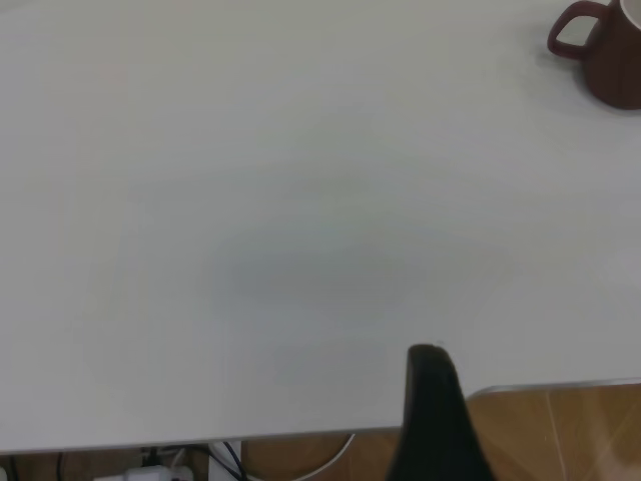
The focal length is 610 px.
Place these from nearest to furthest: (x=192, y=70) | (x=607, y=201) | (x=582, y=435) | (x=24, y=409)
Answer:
(x=24, y=409), (x=607, y=201), (x=192, y=70), (x=582, y=435)

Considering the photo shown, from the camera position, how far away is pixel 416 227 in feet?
1.657

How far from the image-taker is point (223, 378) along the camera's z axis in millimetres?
456

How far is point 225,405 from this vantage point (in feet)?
1.471

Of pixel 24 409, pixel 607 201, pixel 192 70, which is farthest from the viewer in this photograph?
pixel 192 70

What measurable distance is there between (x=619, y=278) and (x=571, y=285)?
39 mm

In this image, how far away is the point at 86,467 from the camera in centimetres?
130.4

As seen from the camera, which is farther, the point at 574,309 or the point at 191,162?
the point at 191,162

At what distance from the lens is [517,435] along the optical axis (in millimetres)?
1323

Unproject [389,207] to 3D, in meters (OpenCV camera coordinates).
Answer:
(0.052, -0.034, 0.513)

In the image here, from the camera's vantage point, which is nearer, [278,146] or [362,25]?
[278,146]

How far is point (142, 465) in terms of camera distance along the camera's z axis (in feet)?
4.279

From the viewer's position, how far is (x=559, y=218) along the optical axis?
50.6 cm

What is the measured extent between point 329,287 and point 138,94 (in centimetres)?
25.5

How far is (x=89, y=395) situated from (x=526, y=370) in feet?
1.054

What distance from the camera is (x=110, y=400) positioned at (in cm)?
45.1

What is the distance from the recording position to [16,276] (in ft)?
1.612

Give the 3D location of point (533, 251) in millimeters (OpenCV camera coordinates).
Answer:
(165, 3, 495)

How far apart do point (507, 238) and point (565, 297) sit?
0.063m

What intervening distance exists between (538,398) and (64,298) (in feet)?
3.723

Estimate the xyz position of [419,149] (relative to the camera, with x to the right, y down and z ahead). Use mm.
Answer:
(80, -86, 536)

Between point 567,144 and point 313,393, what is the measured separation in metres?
0.305

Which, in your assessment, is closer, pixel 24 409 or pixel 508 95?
pixel 24 409
